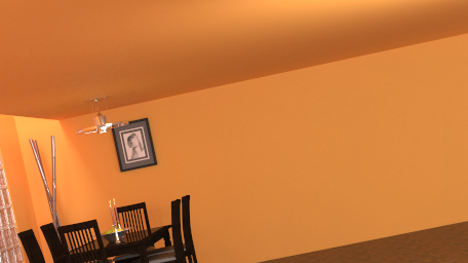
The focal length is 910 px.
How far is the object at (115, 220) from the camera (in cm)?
683.2
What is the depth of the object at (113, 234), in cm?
710.5
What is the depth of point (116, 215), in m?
7.355
